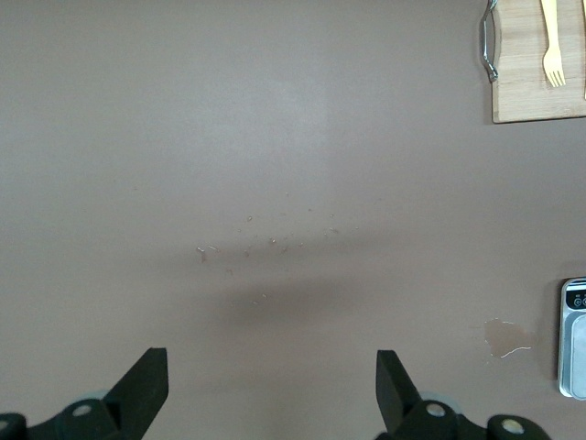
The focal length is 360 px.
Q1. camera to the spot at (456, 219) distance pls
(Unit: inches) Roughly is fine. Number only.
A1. 22

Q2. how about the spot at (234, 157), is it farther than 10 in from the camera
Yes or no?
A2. yes

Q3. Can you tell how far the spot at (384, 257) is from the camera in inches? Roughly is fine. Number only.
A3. 22

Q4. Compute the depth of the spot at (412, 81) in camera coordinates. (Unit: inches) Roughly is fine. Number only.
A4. 21

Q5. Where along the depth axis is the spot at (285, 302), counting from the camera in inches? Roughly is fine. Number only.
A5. 22

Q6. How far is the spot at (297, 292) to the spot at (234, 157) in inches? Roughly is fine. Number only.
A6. 9

